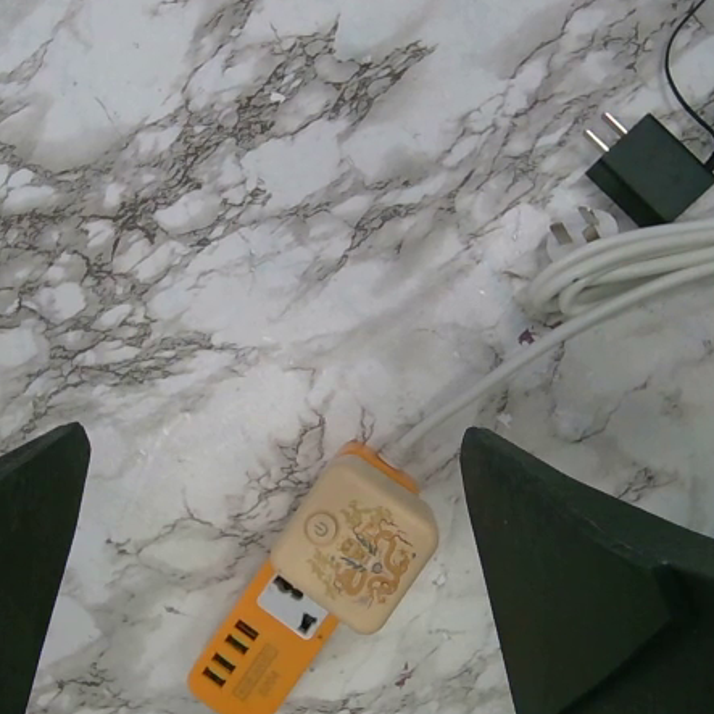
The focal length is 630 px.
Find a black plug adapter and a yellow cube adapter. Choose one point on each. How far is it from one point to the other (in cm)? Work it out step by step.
Black plug adapter: pixel (653, 178), depth ≈ 31.3 cm
Yellow cube adapter: pixel (358, 540), depth ≈ 26.4 cm
Gap across the image ≈ 22.5 cm
Depth gap = 31.3 − 26.4 = 4.9 cm
Distance = √(gap across the image² + depth gap²) = √(22.5² + 4.9²) = 23.0 cm
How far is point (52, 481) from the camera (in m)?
0.13
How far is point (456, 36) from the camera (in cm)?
35.2
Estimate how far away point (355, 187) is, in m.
0.36
